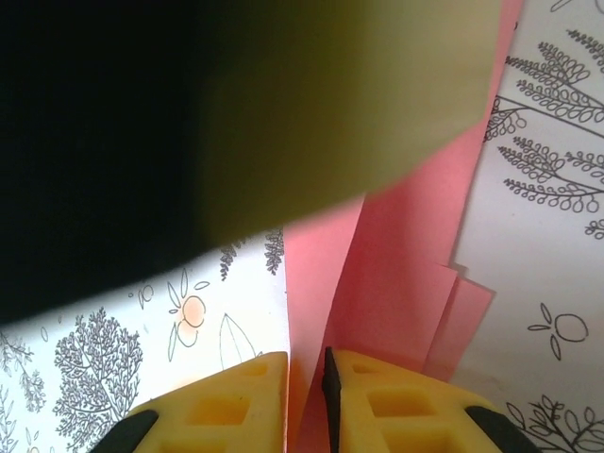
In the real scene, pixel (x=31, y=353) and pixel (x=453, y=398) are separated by 19 centimetres, point to point.
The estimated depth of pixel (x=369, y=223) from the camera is 10 centimetres.
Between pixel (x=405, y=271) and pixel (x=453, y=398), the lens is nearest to pixel (x=453, y=398).
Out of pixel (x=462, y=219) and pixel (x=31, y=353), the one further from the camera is pixel (x=31, y=353).
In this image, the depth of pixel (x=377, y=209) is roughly 10 centimetres.
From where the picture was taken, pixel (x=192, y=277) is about 13 centimetres away.
